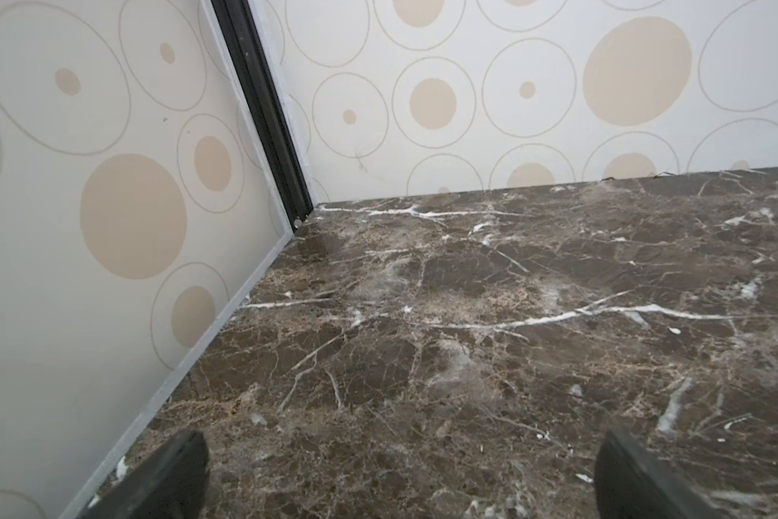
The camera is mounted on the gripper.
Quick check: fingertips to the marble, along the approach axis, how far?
126 millimetres
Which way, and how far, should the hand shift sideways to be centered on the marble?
Right by 4 millimetres
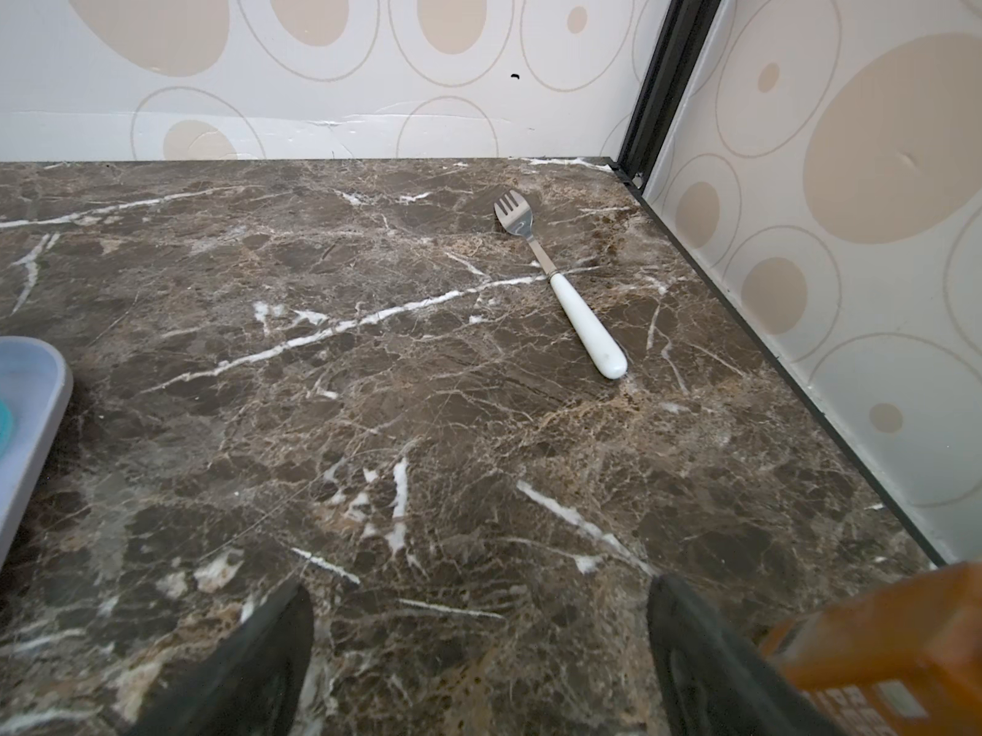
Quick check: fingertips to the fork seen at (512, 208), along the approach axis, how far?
264 millimetres
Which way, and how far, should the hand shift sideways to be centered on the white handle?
Right by 71 millimetres
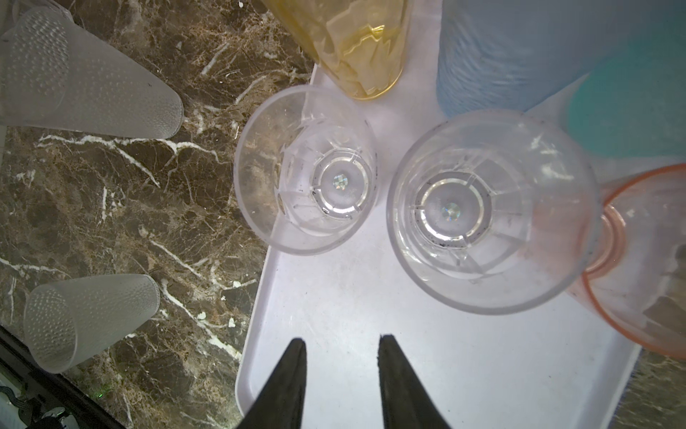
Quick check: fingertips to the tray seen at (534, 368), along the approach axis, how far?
47 millimetres
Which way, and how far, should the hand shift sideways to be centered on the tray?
Right by 144 millimetres
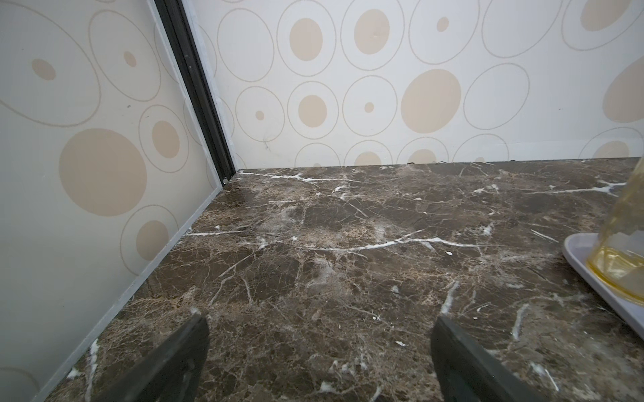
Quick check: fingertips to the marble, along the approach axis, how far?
148 millimetres
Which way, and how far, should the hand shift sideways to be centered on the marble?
Right by 7 millimetres
